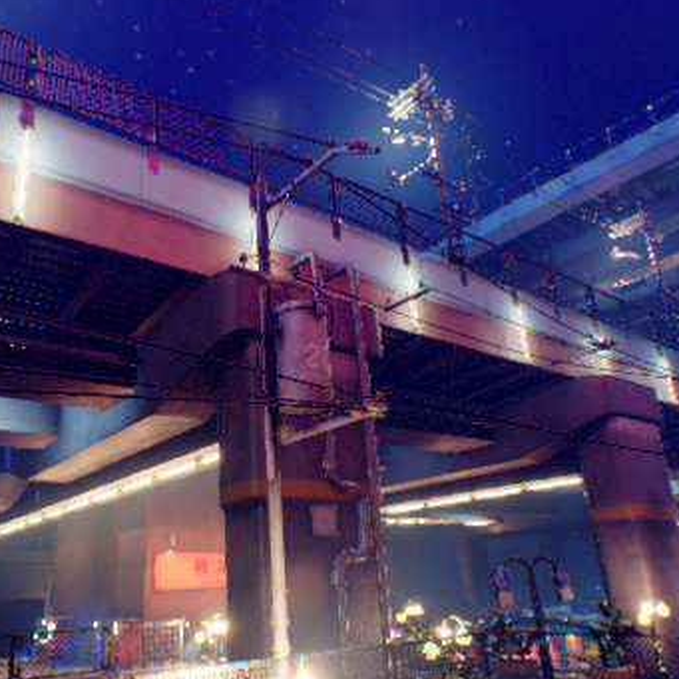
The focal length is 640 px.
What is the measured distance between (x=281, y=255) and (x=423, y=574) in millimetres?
65803

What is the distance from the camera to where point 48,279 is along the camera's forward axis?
42.0ft

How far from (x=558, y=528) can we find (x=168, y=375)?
5124 cm

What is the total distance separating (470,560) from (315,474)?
2152 inches

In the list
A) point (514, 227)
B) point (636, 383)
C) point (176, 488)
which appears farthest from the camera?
point (514, 227)

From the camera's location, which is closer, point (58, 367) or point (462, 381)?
point (58, 367)

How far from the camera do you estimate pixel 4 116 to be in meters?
11.1

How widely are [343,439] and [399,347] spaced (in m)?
5.64

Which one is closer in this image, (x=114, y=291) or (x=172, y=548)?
(x=114, y=291)

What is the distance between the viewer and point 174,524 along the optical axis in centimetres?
2814

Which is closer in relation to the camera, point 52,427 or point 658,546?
point 52,427

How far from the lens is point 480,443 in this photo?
78.9ft

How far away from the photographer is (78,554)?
107 ft

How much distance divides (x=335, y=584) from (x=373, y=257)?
8547 mm

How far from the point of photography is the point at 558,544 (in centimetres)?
7187

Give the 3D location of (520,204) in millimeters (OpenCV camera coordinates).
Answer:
(11925, -8987, 44559)

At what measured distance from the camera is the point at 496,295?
66.9 feet

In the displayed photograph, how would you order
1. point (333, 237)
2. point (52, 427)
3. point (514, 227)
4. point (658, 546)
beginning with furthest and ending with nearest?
point (514, 227)
point (658, 546)
point (52, 427)
point (333, 237)

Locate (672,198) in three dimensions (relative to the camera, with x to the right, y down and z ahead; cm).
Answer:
(1982, -842, 4096)

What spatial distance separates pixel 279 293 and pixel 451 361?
8.89 metres

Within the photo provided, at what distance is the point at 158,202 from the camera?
1276 cm

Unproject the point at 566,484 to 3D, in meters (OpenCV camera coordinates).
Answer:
(12.72, 8.34, 37.28)

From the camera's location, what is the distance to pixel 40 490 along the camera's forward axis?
926 inches
